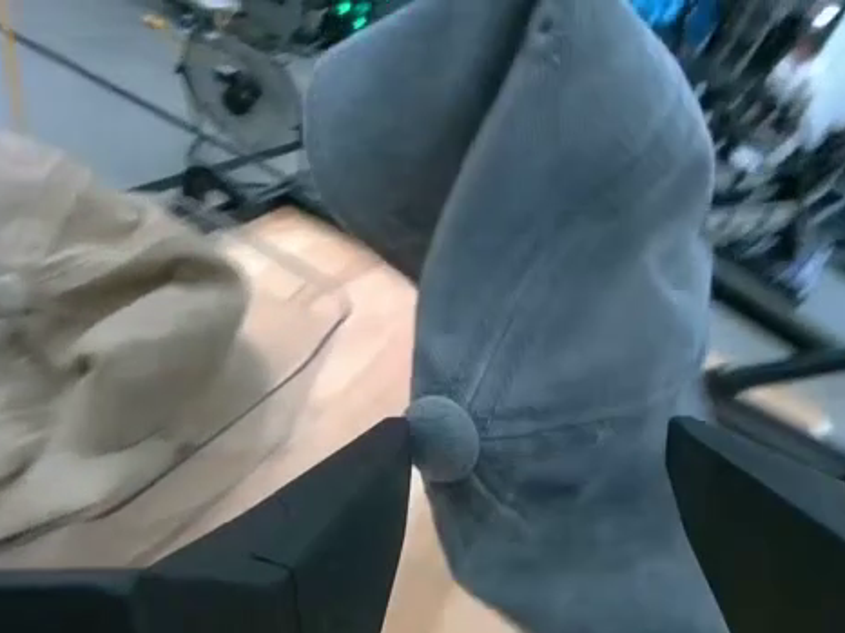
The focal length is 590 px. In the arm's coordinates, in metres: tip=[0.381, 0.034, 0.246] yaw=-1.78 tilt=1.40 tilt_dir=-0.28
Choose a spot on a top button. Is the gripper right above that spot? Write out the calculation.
Top button: at (436, 436)
Spot straight below the gripper: (513, 467)
Error right in the image ≈ -0.016 m
Error up in the image ≈ 0.000 m
Image right, in the arm's axes = (cos(yaw), sin(yaw)) = (cos(-1.78), sin(-1.78)) = (-0.208, -0.978)
Image up, in the arm's axes = (-sin(yaw), cos(yaw)) = (0.978, -0.208)
Move = error right * image right + error up * image up = -0.016 * (-0.208, -0.978) + 0.000 * (0.978, -0.208) = (0.003, 0.016) m
Goal = tip + move = (0.381, 0.034) + (0.003, 0.016) = (0.384, 0.050) m
Distance to move = sqrt(0.003^2 + 0.016^2) = 0.016 m
Lined up (within 0.02 m)? 0.016 < 0.02, so yes
